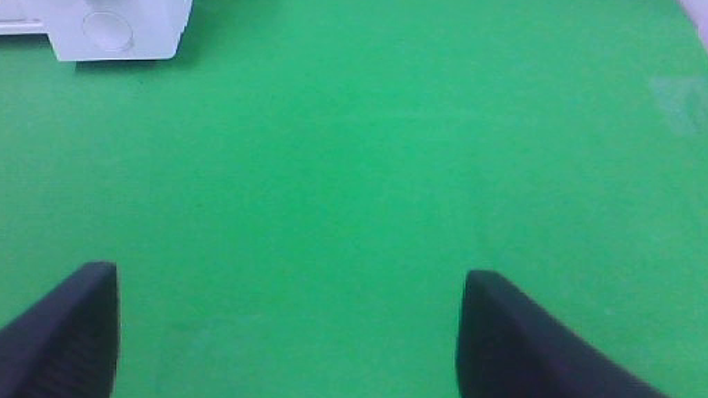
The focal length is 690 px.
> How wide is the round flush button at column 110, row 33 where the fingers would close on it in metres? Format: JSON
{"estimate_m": 0.034}
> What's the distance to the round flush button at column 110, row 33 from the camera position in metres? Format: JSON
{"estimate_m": 0.509}
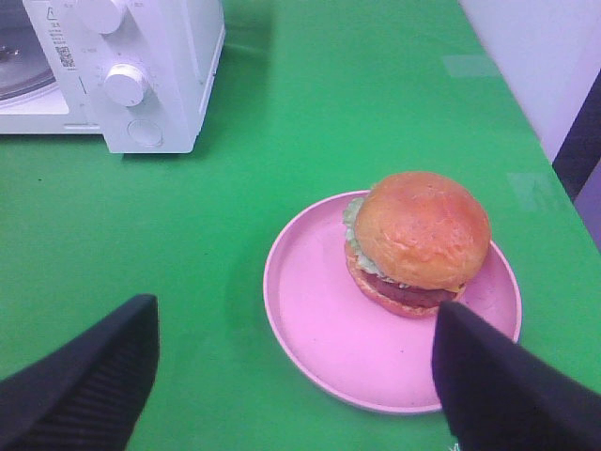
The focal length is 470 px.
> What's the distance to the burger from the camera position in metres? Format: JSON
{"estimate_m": 0.331}
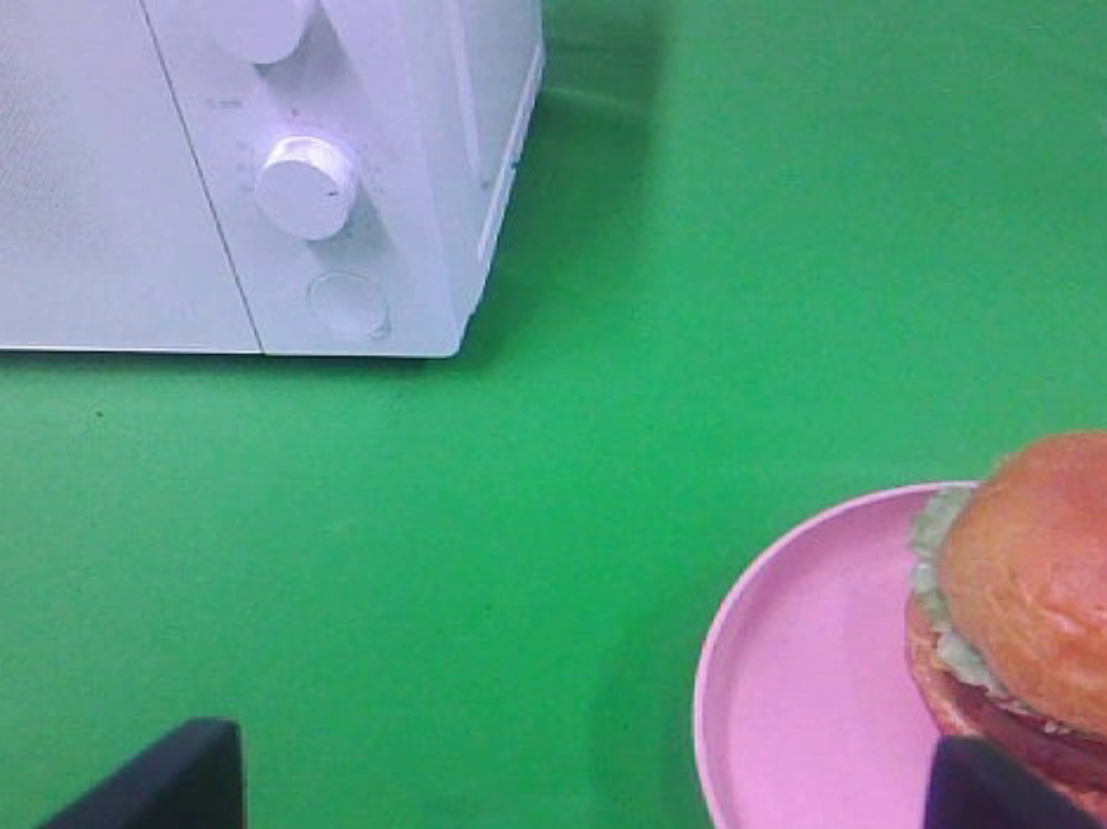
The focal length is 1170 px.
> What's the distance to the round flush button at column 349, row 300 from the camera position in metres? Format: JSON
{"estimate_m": 0.510}
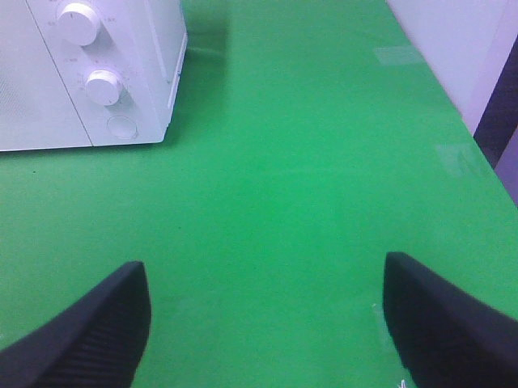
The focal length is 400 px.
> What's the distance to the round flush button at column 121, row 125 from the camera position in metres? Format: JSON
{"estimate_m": 0.502}
